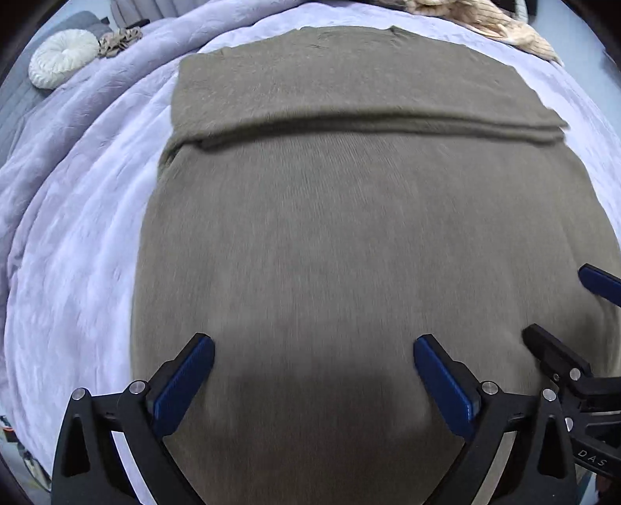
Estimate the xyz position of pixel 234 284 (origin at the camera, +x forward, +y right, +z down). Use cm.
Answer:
(11.1, -3.7, 1.5)

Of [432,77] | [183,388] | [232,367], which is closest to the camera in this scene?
[183,388]

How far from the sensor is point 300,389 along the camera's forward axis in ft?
0.313

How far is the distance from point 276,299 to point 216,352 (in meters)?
0.039

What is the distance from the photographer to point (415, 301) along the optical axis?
0.105m

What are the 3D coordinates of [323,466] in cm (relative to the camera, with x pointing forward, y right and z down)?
(8.4, 0.6, 10.3)

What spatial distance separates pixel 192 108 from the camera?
0.164 meters

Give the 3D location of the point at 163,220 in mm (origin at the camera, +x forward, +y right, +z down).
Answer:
(127, -89, -21)

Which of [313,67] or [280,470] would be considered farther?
[313,67]

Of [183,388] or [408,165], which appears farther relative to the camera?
[408,165]

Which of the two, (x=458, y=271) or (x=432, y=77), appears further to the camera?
(x=432, y=77)

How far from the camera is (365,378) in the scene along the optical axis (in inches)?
3.77

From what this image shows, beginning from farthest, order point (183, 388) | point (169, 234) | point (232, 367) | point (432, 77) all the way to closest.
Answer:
point (432, 77) > point (169, 234) > point (232, 367) > point (183, 388)

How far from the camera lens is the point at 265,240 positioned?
4.67 inches

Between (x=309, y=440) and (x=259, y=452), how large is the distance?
26 mm

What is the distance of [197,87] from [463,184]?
0.798 ft

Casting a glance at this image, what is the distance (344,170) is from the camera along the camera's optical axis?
13.2 cm

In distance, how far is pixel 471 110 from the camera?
0.151 m

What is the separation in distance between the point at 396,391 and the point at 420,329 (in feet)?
0.103

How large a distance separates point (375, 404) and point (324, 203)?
102 millimetres

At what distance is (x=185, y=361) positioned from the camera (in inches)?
3.23

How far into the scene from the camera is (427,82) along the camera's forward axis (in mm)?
167

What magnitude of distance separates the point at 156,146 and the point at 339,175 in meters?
0.149
